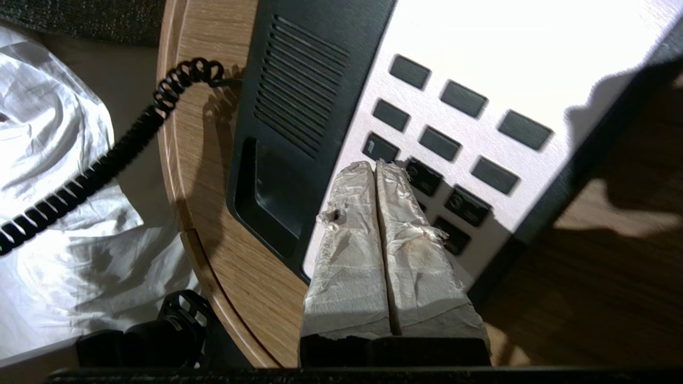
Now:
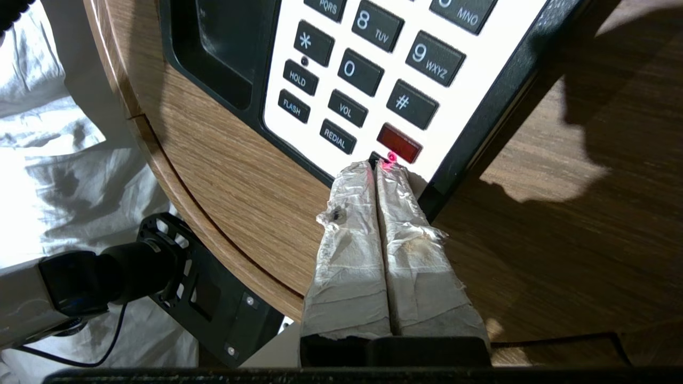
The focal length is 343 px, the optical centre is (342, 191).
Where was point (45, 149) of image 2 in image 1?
[90, 231]
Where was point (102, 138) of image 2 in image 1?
[140, 222]
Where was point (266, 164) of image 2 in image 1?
[298, 286]
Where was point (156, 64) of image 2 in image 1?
[211, 194]
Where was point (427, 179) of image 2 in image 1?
hidden
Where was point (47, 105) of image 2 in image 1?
[98, 194]
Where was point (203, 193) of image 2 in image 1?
[239, 299]
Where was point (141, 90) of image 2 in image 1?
[195, 210]
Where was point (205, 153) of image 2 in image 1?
[245, 268]
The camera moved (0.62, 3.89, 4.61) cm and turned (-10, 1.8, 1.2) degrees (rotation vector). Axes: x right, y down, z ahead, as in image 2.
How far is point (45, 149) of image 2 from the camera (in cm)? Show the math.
Match in image 1: (90, 231)
Lens distortion: small
Corrected for the turn = (90, 231) rotated by (10, -1.8, -1.2) degrees = (75, 177)
Shift in x = 75 - 45 = 30 px
Pixels from centre = 75 - 342 = -267 px
Depth = (focal length * move right - pixels from centre * move ahead) / shift = (343 * 0.62 - (-267) * 4.61) / 30 = (212.66 - (-1230.87)) / 30 = 1443.53 / 30 = 48.1 cm
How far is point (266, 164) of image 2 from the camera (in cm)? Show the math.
Match in image 1: (298, 286)
Lens distortion: small
Corrected for the turn = (298, 286) rotated by (10, -1.8, -1.2) degrees = (290, 225)
Shift in y = 225 - 164 = 61 px
Pixels from centre = 225 - 191 = 34 px
Depth = (focal length * move down - pixels from centre * move ahead) / shift = (343 * 3.89 - 34 * 4.61) / 61 = (1334.27 - 156.74) / 61 = 1177.53 / 61 = 19.3 cm
